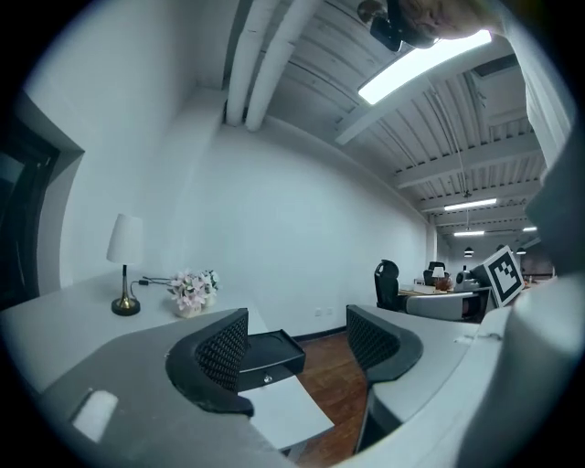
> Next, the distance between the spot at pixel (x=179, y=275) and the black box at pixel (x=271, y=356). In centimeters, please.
Best guess: 47 centimeters.
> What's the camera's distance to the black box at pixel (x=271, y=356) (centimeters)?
The camera is 29 centimeters from the black box at pixel (x=271, y=356).
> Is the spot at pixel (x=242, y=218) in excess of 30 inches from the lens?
Yes
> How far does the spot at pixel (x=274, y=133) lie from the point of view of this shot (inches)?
Depth: 53 inches.
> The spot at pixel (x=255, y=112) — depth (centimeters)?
The depth is 103 centimeters.
